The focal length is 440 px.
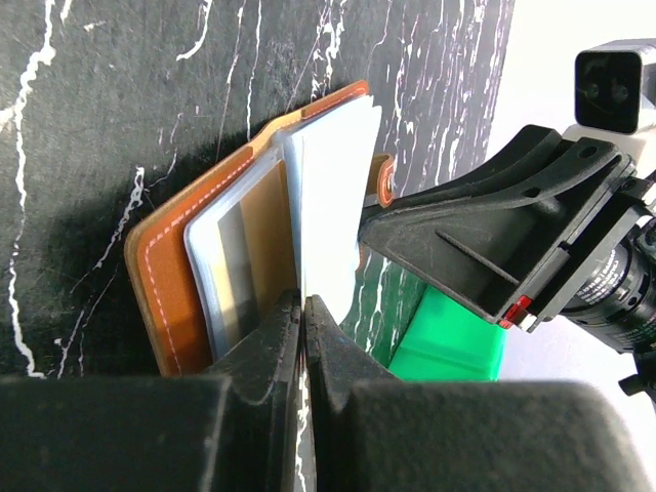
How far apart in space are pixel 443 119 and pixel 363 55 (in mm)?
191

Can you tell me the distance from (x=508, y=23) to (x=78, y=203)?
0.70 m

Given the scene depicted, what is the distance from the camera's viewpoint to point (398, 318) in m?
0.37

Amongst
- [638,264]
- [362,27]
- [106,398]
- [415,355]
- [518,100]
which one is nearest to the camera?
[106,398]

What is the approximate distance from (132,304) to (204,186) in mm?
37

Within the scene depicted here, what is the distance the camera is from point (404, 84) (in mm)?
279

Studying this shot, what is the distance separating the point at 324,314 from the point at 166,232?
48mm

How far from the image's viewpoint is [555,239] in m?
0.21

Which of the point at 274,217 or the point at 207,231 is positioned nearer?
the point at 207,231

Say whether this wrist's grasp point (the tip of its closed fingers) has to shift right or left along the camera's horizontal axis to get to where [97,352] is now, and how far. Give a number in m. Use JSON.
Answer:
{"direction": "left", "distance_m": 0.048}

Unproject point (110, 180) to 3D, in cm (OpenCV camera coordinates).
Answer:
(-5.1, -1.5, 10.2)

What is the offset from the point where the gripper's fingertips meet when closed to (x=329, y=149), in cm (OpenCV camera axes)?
(0.9, -5.5, 1.5)

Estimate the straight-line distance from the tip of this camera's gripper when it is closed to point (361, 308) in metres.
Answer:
0.14

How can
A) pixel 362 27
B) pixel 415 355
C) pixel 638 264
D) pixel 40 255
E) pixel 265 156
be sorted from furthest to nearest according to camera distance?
pixel 415 355 > pixel 638 264 > pixel 362 27 > pixel 265 156 > pixel 40 255

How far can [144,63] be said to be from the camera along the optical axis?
0.10m

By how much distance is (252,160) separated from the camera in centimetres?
13.0

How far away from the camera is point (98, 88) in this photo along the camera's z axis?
0.10 metres

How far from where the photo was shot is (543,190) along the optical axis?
207mm

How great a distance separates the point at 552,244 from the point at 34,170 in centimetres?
20.7

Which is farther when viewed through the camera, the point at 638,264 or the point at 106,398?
the point at 638,264

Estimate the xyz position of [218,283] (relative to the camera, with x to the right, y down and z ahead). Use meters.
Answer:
(-0.028, 0.010, 0.113)

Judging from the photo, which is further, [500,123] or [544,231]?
[500,123]

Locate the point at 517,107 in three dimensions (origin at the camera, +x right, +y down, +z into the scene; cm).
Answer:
(28.7, -21.1, 68.4)

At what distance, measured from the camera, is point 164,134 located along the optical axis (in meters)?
0.11

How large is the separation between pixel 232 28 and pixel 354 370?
10.5 centimetres

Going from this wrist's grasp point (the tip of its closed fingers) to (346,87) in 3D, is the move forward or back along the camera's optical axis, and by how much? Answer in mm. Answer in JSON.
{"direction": "forward", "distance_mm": 44}

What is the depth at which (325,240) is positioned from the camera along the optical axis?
177 mm
